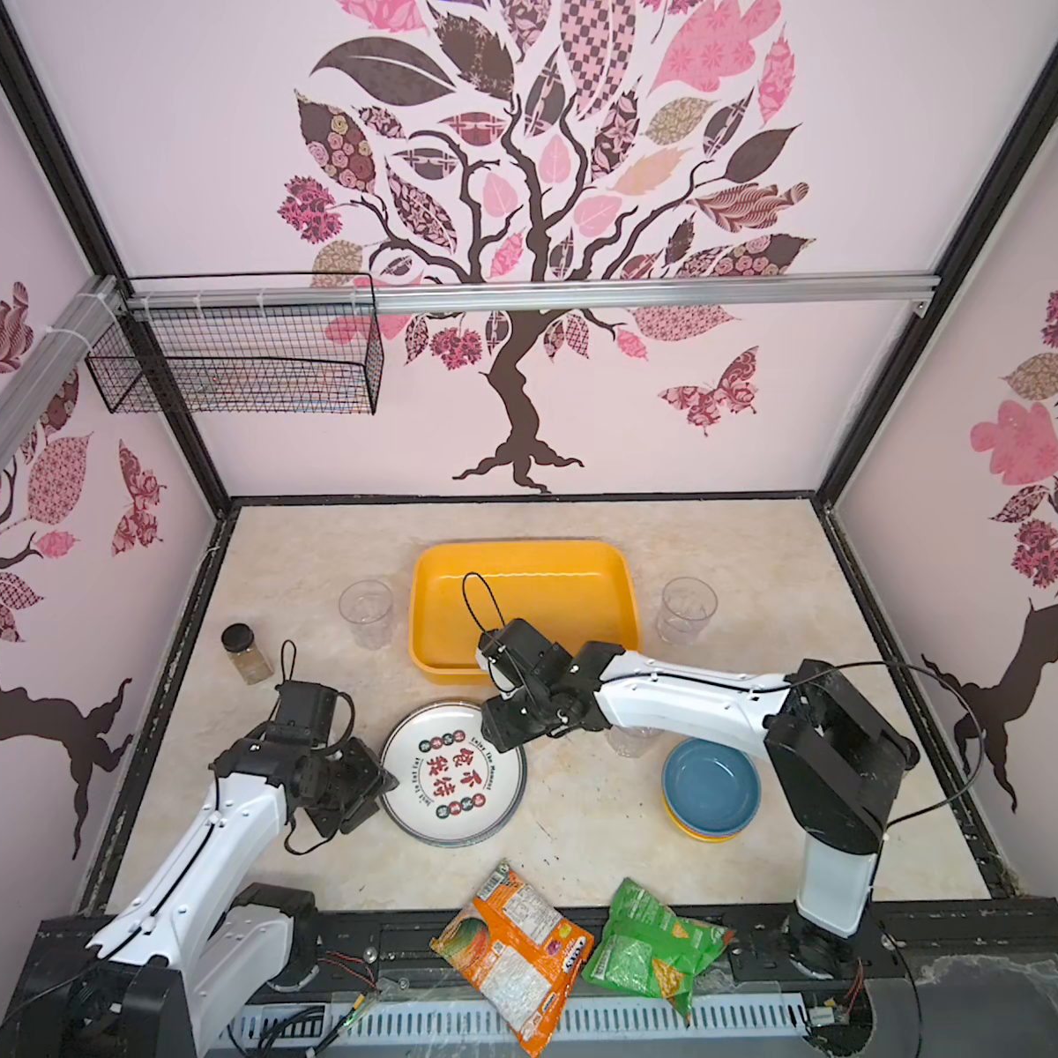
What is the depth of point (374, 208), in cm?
86.7
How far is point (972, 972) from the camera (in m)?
0.742
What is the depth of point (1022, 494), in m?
0.818
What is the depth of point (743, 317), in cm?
100.7
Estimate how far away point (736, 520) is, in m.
1.208
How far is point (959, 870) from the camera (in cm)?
81.8
